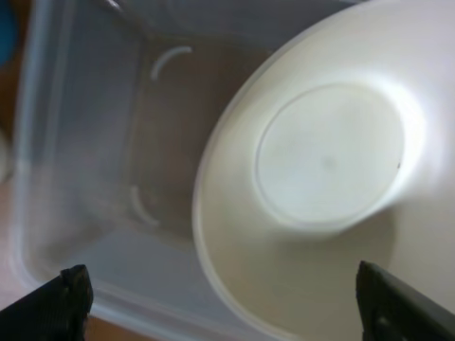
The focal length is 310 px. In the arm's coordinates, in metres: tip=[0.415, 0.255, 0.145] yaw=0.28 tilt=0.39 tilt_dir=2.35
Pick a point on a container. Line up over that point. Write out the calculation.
Container: at (138, 65)
Spot straight below the gripper: (244, 216)
Offset right in the image ≈ -0.095 m
Offset up in the image ≈ 0.105 m
Image right, in the arm's axes = (cos(yaw), sin(yaw)) = (cos(0.28), sin(0.28)) = (0.961, 0.276)
Image up, in the arm's axes = (-sin(yaw), cos(yaw)) = (-0.276, 0.961)
Move = offset right × image right + offset up × image up = -0.095 × (0.961, 0.276) + 0.105 × (-0.276, 0.961) = (-0.120, 0.075) m
Goal = tip + move = (0.415, 0.255) + (-0.120, 0.075) = (0.295, 0.330) m
Length of the move = √((-0.120)² + 0.075²) = 0.142 m
Lined up before the move (within 0.02 m)? 0.142 ≥ 0.02, so no
